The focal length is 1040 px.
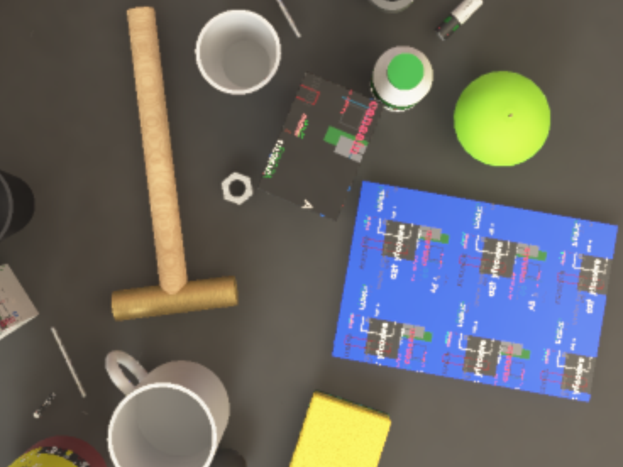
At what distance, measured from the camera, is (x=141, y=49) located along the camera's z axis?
92.7 cm

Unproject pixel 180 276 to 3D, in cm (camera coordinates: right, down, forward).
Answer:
(-11.7, 3.8, 93.8)

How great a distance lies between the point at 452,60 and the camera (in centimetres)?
94.7

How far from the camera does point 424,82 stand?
0.861m

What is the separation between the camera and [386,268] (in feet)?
3.110

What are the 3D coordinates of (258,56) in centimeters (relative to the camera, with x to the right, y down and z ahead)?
(-4.9, -16.3, 94.6)

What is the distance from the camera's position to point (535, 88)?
2.912 feet

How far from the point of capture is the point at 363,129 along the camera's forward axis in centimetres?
77.1

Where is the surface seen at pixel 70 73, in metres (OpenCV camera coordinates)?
(-0.223, -0.148, 0.954)

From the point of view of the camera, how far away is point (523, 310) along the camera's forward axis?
94.7cm

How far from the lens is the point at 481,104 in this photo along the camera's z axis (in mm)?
878

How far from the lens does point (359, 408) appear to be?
0.942m
